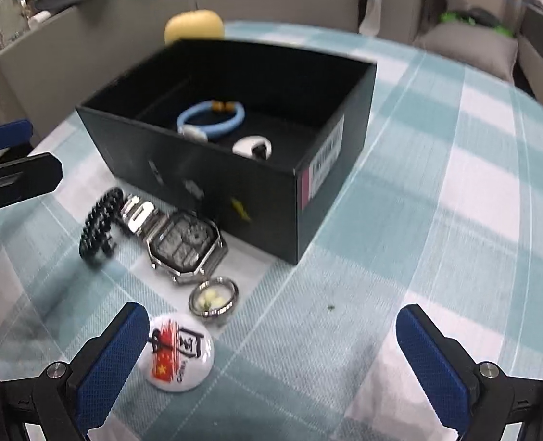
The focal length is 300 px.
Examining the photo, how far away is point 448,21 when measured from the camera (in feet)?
3.243

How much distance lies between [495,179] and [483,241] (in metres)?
0.070

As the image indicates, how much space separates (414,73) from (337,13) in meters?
1.024

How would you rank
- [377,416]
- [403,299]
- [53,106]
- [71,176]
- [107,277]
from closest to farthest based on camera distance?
[377,416]
[403,299]
[107,277]
[71,176]
[53,106]

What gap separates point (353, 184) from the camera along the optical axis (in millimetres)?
195

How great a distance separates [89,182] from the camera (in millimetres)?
221

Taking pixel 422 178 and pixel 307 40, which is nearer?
pixel 422 178

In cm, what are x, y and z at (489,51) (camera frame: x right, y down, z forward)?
(90.9, -70.7, 83.1)

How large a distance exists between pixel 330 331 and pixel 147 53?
498 millimetres

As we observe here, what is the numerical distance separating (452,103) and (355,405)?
0.295 meters

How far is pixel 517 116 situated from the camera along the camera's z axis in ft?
0.797

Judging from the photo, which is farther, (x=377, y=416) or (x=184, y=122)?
(x=184, y=122)

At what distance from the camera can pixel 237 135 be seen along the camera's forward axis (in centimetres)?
23.2

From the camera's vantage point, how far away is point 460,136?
0.222 m

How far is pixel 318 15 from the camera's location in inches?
42.39

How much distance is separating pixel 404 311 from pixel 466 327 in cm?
6.8

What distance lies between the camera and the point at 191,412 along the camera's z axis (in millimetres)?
119

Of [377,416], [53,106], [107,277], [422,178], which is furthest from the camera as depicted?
[53,106]

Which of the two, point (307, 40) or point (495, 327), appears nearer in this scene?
point (495, 327)

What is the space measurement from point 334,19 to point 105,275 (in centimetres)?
133.1

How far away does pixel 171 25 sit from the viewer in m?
0.285

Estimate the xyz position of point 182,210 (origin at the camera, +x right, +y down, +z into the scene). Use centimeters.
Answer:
(-5.3, -0.6, 17.1)

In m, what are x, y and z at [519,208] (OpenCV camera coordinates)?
(0.193, -0.009, 0.171)
